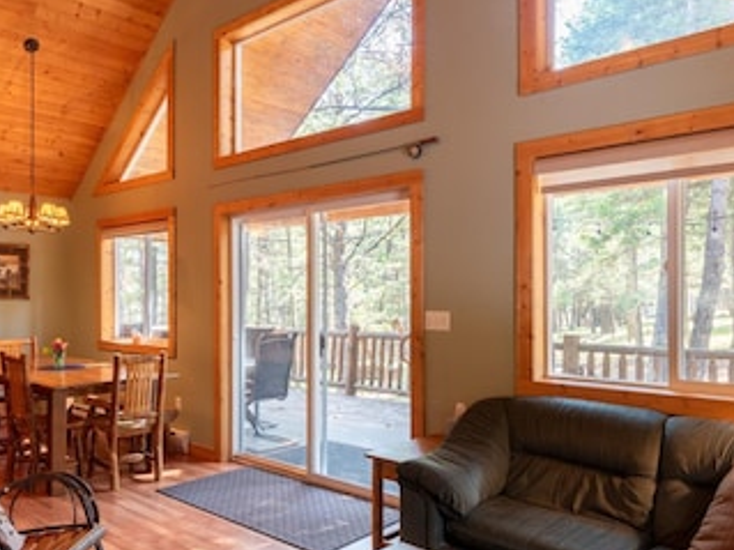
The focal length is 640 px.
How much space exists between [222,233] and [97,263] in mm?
2038

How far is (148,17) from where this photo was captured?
572 cm

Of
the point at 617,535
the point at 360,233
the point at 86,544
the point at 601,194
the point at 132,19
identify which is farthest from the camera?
the point at 132,19

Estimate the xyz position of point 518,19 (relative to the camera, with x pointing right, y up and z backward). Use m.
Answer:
(0.76, 1.36, -3.87)

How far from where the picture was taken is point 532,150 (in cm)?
378

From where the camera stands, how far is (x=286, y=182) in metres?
4.84

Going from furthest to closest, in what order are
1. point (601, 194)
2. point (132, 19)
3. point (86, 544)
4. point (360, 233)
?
point (132, 19), point (360, 233), point (601, 194), point (86, 544)

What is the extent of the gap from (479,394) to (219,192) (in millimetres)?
2710

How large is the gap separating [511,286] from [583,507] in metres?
1.26

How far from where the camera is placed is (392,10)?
4627 mm

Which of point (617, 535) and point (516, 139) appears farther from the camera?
point (516, 139)

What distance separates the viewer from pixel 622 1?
3.71 meters

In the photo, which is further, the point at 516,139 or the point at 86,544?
the point at 516,139

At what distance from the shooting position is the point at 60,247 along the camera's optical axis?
676 cm

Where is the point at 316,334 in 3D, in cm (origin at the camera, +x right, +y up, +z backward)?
(-40, -45, -471)

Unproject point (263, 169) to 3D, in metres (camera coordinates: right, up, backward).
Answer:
(-0.84, 0.81, -4.98)

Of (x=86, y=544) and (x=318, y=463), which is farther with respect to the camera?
(x=318, y=463)

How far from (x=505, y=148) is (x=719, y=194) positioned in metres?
1.02

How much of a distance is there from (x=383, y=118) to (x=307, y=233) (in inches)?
38.3

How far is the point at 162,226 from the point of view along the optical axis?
227 inches

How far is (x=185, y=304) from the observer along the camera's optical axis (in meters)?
5.46

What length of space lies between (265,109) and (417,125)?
1.59m

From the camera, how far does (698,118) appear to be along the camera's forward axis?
3.36m
